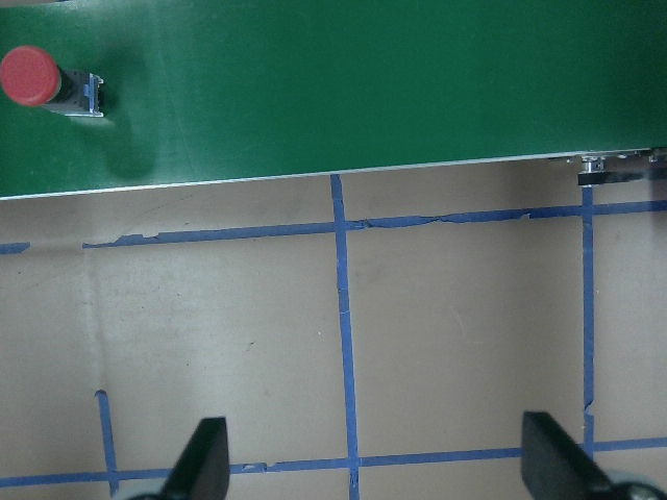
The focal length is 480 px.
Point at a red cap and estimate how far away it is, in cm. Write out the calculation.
Location: (28, 72)
Endpoints: (30, 46), (30, 105)
Size in the image = 105 − 46 = 59 px
Real size ≈ 3.7 cm
Depth = focal length × real size ÷ size in the image = 480 × 3.7 ÷ 59 = 30.1 cm
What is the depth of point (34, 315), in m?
0.47
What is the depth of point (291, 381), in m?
0.48
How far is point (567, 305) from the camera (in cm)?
47.1
